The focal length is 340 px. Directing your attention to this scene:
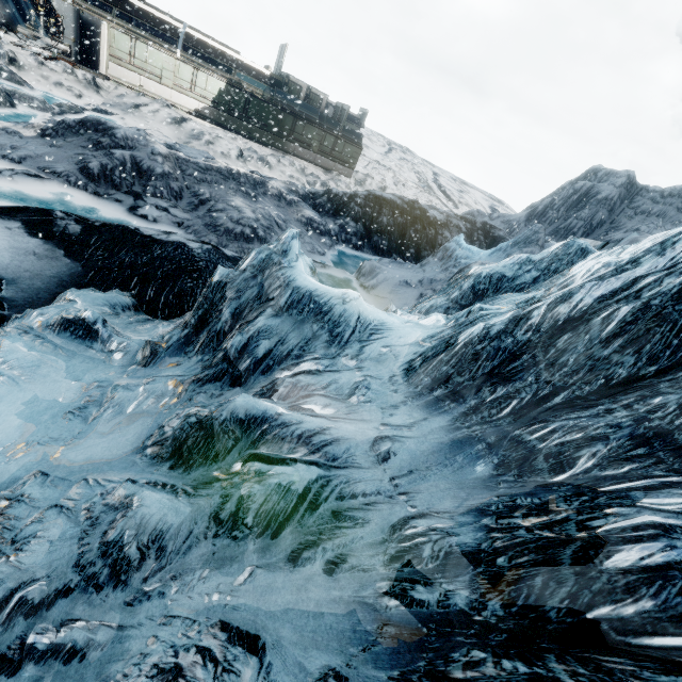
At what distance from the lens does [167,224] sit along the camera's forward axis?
1089 cm

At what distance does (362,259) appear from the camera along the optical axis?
17125 millimetres

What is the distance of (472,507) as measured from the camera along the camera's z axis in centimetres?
182

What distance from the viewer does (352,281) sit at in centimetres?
1392

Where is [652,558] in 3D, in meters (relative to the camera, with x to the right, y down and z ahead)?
(1.06, 0.74, 1.16)

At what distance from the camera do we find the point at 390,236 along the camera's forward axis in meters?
19.2

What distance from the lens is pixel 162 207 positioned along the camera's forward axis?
437 inches

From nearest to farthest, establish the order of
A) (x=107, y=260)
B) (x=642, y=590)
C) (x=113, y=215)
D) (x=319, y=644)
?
1. (x=642, y=590)
2. (x=319, y=644)
3. (x=107, y=260)
4. (x=113, y=215)

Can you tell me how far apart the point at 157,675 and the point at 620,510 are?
2.09 meters

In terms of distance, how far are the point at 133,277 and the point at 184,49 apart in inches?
1160

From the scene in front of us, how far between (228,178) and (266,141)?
51.6ft

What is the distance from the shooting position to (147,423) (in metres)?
3.22

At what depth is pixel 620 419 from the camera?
1.74 meters

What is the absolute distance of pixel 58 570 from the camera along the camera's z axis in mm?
2078

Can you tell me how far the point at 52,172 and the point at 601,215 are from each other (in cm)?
3539

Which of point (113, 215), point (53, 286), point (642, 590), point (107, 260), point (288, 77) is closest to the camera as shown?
point (642, 590)

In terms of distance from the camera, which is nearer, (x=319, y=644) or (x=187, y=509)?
(x=319, y=644)

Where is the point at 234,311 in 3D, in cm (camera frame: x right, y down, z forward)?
(-118, -33, 379)

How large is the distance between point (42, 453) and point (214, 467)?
73.9 inches

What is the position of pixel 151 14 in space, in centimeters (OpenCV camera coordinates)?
(-1258, -2173, 2269)

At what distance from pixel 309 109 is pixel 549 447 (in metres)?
30.6

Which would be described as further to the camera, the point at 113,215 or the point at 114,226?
the point at 113,215

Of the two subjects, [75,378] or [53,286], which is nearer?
[75,378]
